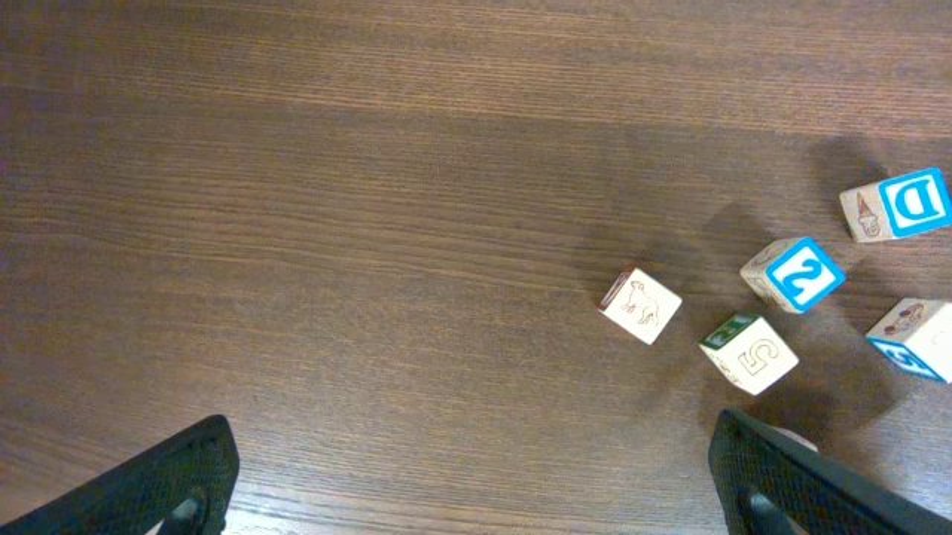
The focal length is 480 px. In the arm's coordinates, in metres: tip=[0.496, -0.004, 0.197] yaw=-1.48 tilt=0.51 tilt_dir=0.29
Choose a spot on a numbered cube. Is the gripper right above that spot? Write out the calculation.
Numbered cube: at (792, 274)
Going straight down, the gripper lands at: (511, 339)
Error right in the picture ≈ 0.147 m
Error up in the picture ≈ 0.040 m
Picture right, in the arm's axes = (cos(yaw), sin(yaw)) = (cos(-1.48), sin(-1.48)) = (0.091, -0.996)
Picture up, in the arm's axes = (-sin(yaw), cos(yaw)) = (0.996, 0.091)
Move = error right × picture right + error up × picture up = 0.147 × (0.091, -0.996) + 0.040 × (0.996, 0.091) = (0.053, -0.143) m
Goal = tip + move = (0.496, -0.004) + (0.053, -0.143) = (0.549, -0.147) m
Distance to move = √(0.053² + (-0.143)²) = 0.153 m
Lined up (within 0.02 m)? 0.153 ≥ 0.02, so no
